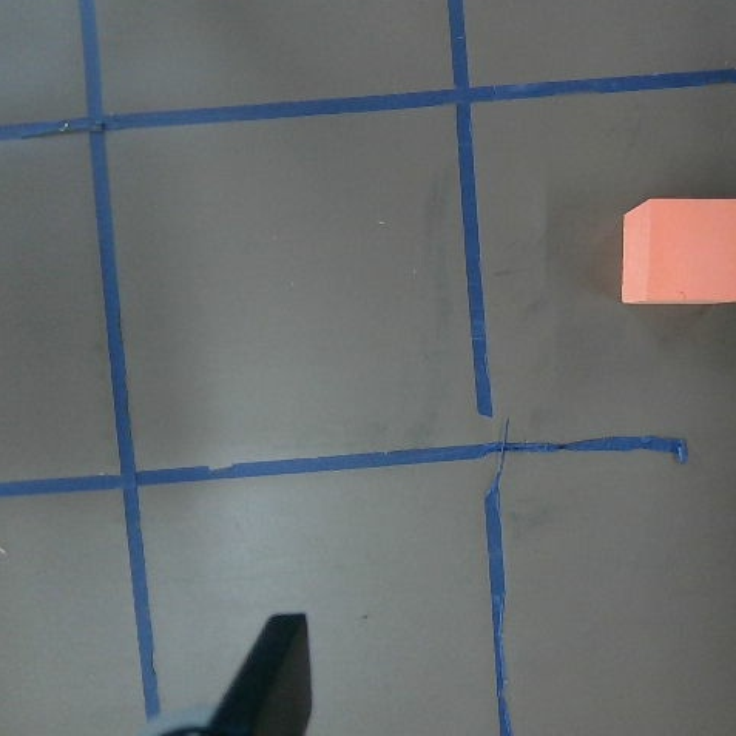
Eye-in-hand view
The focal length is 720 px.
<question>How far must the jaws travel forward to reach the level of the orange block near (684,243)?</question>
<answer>The orange block near (684,243) is 27.1 cm ahead.</answer>
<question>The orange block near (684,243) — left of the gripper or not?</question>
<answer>no</answer>
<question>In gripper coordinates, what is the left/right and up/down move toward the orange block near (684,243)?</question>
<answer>It's 11.1 cm right and 10.3 cm up.</answer>
